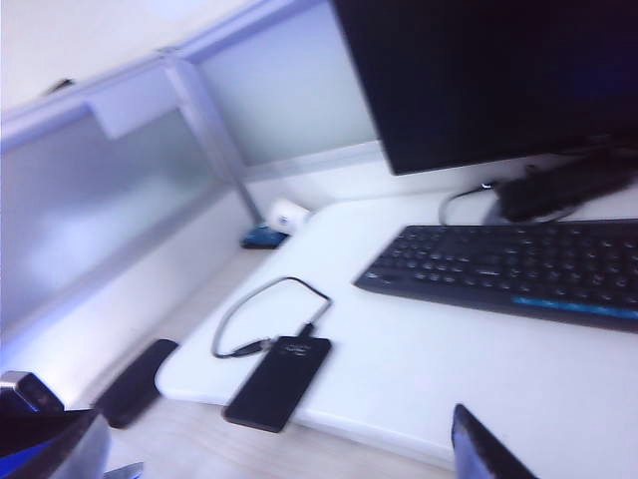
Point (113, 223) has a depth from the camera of 842 mm.
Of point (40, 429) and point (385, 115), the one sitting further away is point (385, 115).
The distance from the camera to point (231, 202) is 1027 mm.
